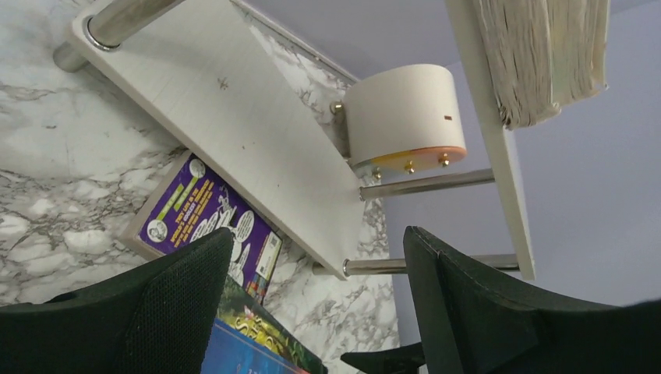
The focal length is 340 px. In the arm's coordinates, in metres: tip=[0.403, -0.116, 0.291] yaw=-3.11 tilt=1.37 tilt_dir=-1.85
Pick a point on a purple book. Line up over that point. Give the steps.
Purple book: at (193, 206)
Where the gripper would land: (51, 267)
Offset right in the image: about 0.112 m
Offset up in the image: about 0.079 m
Image right, in the arm's axes = (cos(yaw), sin(yaw)) = (cos(-3.11), sin(-3.11)) = (-1.000, -0.032)
Image up, in the arm's axes = (-sin(yaw), cos(yaw)) = (0.032, -1.000)
Move = offset right * image right + offset up * image up = 0.112 * (-1.000, -0.032) + 0.079 * (0.032, -1.000) = (-0.109, -0.083) m
New position = tip + move = (0.403, -0.116) + (-0.109, -0.083) = (0.294, -0.199) m
Distance to move = sqrt((-0.109)^2 + (-0.083)^2) = 0.137 m
Lined up already (within 0.02 m)? 0.137 >= 0.02, so no
